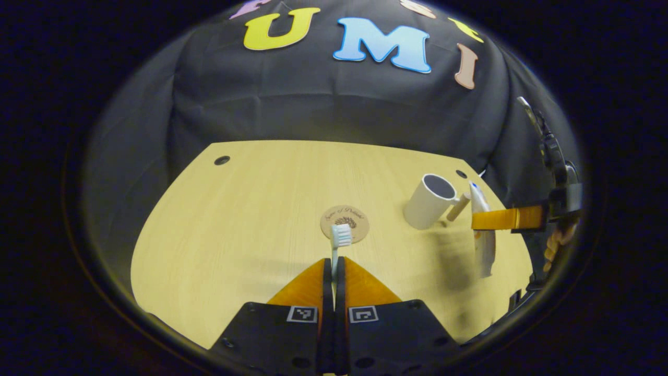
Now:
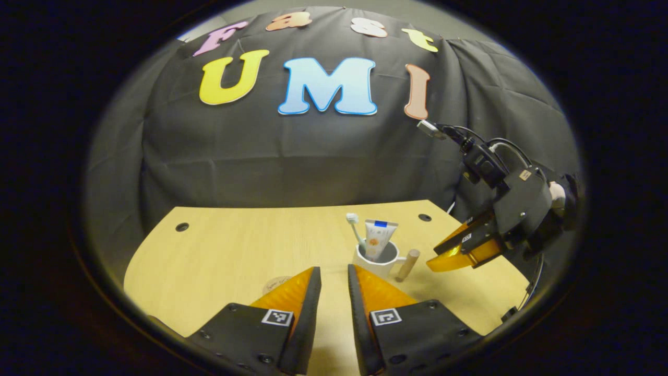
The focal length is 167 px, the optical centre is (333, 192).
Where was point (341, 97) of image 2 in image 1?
[397, 54]
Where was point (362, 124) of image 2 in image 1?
[417, 78]
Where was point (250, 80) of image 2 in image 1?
[302, 30]
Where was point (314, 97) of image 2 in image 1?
[371, 50]
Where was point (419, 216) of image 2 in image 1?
[457, 171]
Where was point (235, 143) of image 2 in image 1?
[286, 79]
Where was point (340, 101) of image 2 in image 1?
[396, 57]
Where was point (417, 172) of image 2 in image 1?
[458, 133]
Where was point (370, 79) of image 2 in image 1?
[425, 45]
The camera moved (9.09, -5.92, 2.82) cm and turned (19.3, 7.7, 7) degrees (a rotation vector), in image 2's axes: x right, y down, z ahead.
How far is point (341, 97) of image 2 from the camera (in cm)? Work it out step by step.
Same point in image 1: (397, 54)
Lens distortion: too large to triangulate
Estimated depth: about 61.1 cm
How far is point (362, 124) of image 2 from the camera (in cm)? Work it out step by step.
Same point in image 1: (417, 78)
Lens distortion: too large to triangulate
Estimated depth: about 66.4 cm
